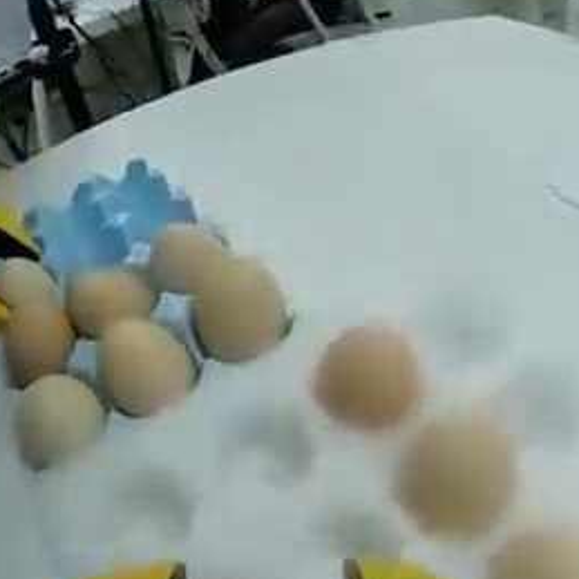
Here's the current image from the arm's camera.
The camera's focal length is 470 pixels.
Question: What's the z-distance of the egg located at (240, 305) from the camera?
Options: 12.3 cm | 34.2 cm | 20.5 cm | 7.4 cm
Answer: 20.5 cm

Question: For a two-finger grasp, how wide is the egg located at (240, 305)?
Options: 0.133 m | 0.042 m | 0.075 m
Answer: 0.042 m

